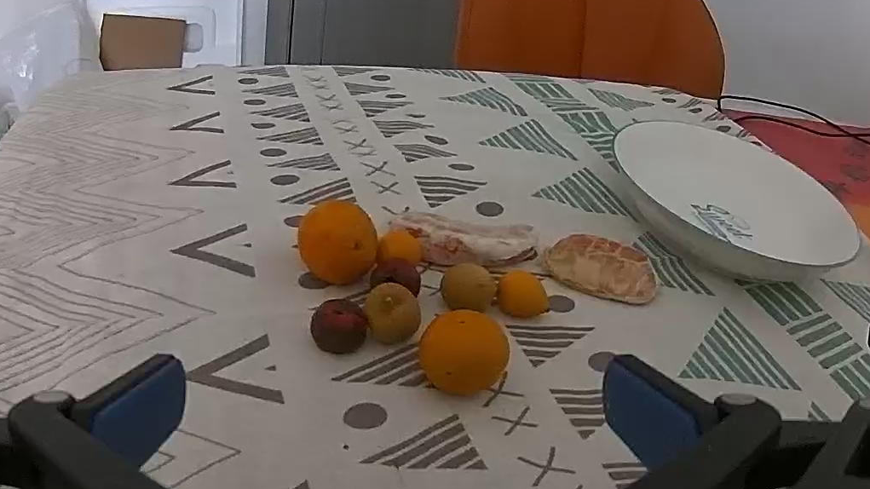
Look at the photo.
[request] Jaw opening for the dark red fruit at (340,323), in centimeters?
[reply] 2.6 cm
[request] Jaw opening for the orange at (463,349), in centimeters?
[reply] 3.9 cm
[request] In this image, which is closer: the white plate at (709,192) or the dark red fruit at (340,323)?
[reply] The dark red fruit
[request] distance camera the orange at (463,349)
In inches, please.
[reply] 10.3 in
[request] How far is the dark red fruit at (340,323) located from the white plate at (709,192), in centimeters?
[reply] 33.8 cm
